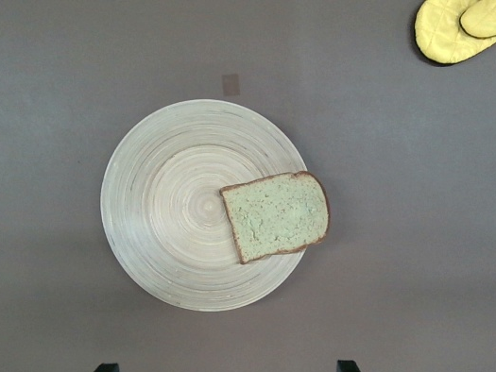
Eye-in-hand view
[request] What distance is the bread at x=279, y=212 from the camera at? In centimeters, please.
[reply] Maybe 50.9 cm.
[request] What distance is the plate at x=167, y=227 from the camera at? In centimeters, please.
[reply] Maybe 55.0 cm.
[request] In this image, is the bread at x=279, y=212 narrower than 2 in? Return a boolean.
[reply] false
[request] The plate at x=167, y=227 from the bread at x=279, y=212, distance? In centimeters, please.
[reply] Roughly 17.0 cm.
